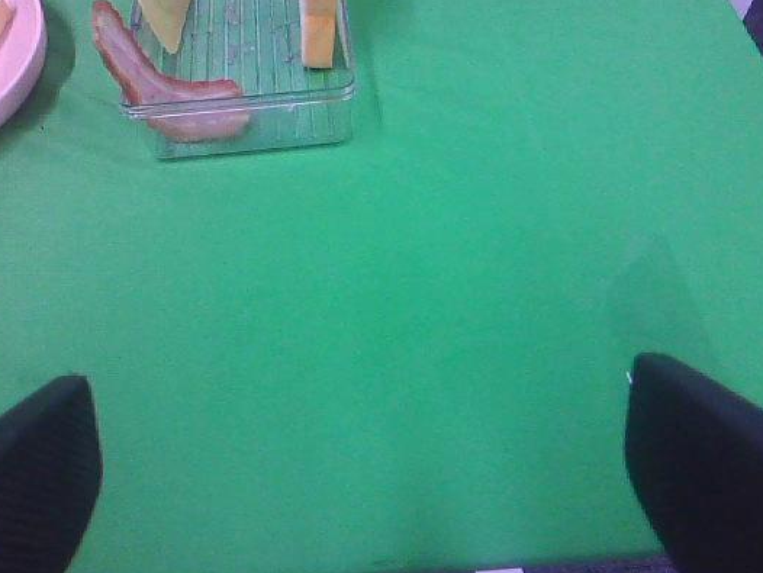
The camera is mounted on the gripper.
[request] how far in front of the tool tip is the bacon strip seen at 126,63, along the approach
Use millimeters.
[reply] 314 mm
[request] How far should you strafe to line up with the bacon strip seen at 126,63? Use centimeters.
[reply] 11.9 cm to the left
